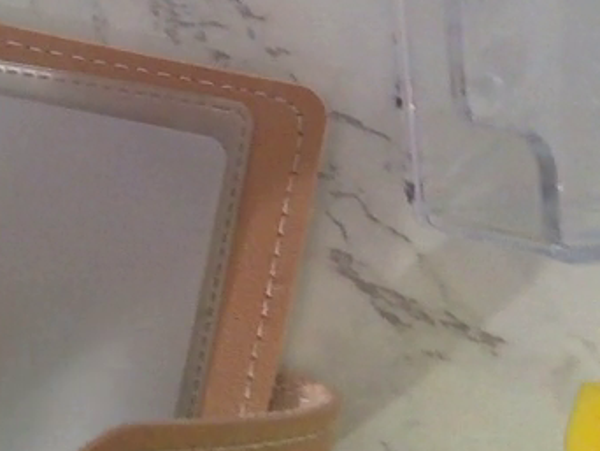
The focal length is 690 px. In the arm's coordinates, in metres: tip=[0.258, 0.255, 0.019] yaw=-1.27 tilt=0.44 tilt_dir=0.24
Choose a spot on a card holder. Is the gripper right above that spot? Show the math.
Card holder: pixel (95, 209)
Spot straight below the gripper: (230, 416)
Gap right in the image ≈ -0.018 m
Gap up in the image ≈ 0.027 m
Image right, in the arm's axes = (cos(yaw), sin(yaw)) = (cos(-1.27), sin(-1.27)) = (0.296, -0.955)
Image up, in the arm's axes = (-sin(yaw), cos(yaw)) = (0.955, 0.296)
Move = gap right × image right + gap up × image up = -0.018 × (0.296, -0.955) + 0.027 × (0.955, 0.296) = (0.020, 0.025) m
Target = tip + move = (0.258, 0.255) + (0.020, 0.025) = (0.278, 0.280) m
Length of the move = √(0.020² + 0.025²) = 0.032 m
Lined up (within 0.02 m)? 0.032 ≥ 0.02, so no
